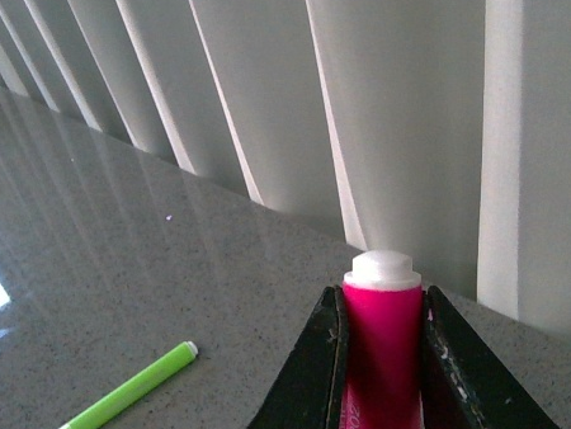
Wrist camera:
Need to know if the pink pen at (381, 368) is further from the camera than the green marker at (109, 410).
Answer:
No
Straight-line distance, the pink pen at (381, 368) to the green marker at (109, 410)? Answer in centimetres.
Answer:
Best guess: 34.5 cm.
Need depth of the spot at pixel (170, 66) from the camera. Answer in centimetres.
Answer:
Approximately 57.5 cm.
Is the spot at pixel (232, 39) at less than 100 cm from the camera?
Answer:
Yes
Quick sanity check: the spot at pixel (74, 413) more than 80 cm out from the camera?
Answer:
No
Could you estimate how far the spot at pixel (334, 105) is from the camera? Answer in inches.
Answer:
It's about 15.4 in away.
